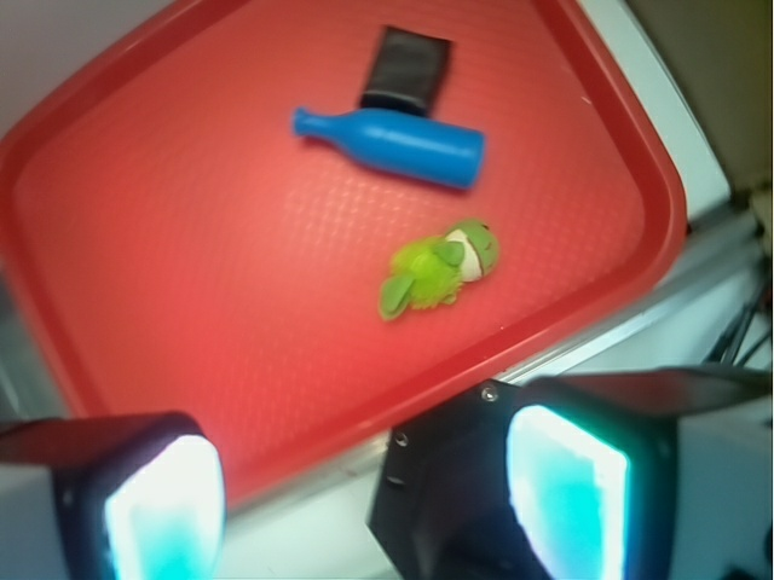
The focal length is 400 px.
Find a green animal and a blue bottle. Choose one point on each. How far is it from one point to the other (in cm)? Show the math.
Green animal: pixel (431, 268), depth ≈ 20.8 cm
Blue bottle: pixel (402, 144), depth ≈ 21.6 cm
Gap in the image plane ≈ 7.0 cm
Depth gap = 21.6 - 20.8 = 0.8 cm
Distance = √(gap in the image plane² + depth gap²) = √(7.0² + 0.8²) = 7.0 cm
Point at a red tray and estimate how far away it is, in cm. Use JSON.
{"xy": [197, 253], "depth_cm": 25.8}
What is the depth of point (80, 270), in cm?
26.6
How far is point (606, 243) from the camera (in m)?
0.238
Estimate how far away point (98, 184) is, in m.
0.261
